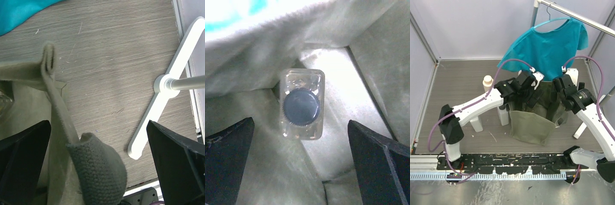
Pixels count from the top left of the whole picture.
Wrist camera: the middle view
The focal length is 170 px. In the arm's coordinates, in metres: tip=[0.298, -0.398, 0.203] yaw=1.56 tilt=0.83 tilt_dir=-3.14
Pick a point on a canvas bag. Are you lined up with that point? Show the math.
Canvas bag: at (405, 64)
Going straight down, the gripper lands at: (300, 121)
Error right in the picture ≈ 0.124 m
Error up in the picture ≈ 0.062 m
Picture right, in the arm's axes = (cos(yaw), sin(yaw)) = (cos(1.56), sin(1.56)) = (0.011, 1.000)
Picture up, in the arm's axes = (-sin(yaw), cos(yaw)) = (-1.000, 0.011)
Move = error right * picture right + error up * picture up = 0.124 * (0.011, 1.000) + 0.062 * (-1.000, 0.011) = (-0.061, 0.125) m
Goal = tip + move = (0.298, -0.398) + (-0.061, 0.125) = (0.237, -0.273) m
Distance to move = sqrt((-0.061)^2 + 0.125^2) = 0.139 m
Lined up (within 0.02 m)? 0.139 >= 0.02, so no
